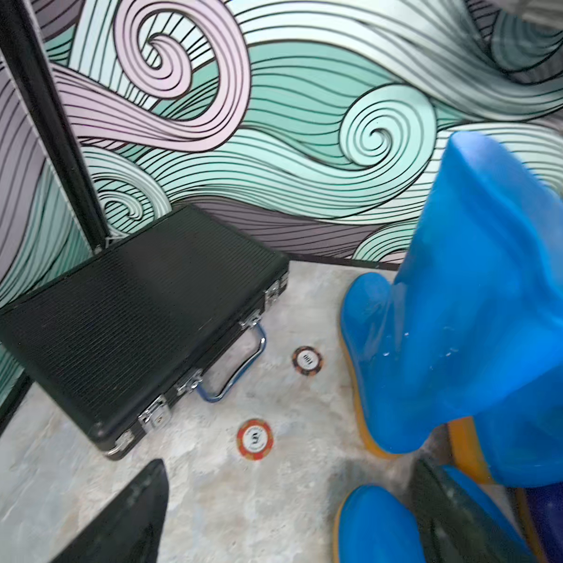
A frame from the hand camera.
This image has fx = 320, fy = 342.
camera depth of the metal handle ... 15.5 inches.
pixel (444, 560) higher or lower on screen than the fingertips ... Lower.
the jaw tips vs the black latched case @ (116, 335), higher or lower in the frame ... Lower.
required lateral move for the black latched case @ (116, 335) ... Left.
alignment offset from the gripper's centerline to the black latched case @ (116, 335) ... Left: 7.3 inches and down: 4.2 inches.
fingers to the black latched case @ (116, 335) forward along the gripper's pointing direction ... 8.6 inches.
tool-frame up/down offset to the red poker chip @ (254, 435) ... Down: 8.0 inches.
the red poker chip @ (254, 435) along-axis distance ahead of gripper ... 7.0 inches.
